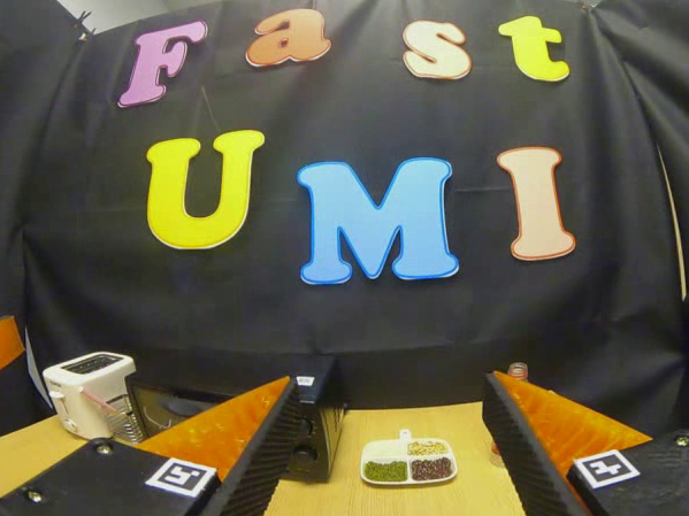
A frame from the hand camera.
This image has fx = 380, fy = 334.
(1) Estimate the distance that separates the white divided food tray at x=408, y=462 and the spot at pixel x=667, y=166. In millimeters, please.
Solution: 943 mm.
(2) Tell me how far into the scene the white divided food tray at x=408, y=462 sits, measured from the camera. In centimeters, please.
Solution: 51.5 cm.
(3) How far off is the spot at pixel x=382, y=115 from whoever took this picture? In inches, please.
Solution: 30.5 in.
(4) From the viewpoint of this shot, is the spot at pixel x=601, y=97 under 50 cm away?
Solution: No.
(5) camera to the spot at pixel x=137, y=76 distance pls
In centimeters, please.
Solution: 80.8 cm.
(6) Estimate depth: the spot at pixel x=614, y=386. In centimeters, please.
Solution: 67.3 cm.
